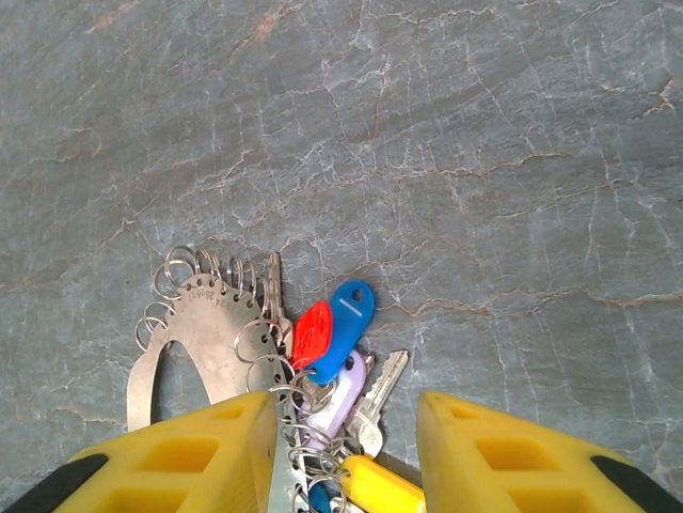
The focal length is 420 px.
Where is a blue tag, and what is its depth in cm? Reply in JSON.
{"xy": [345, 312], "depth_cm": 18.0}
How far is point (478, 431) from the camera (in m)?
0.07
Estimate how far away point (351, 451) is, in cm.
18.0
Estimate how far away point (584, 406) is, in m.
0.14
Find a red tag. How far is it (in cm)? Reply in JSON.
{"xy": [312, 333], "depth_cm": 17.7}
